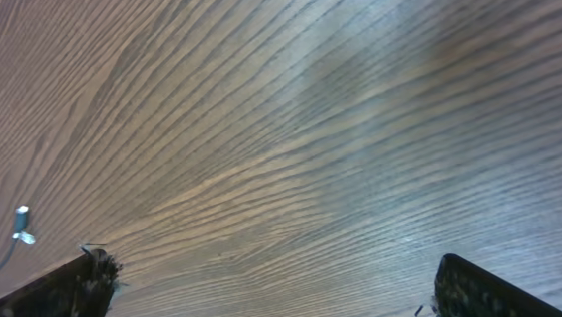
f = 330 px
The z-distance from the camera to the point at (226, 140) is 248 millimetres.
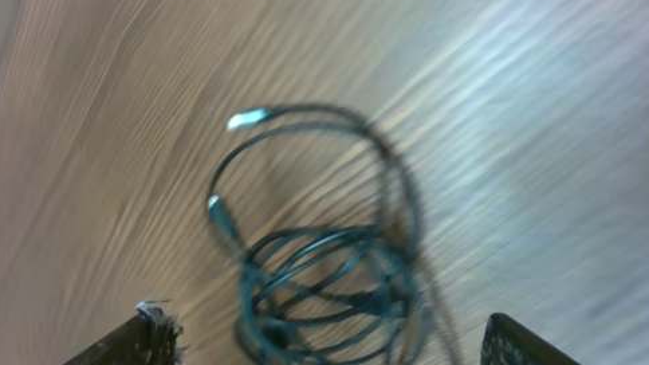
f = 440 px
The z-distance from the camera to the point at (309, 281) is 338 millimetres.
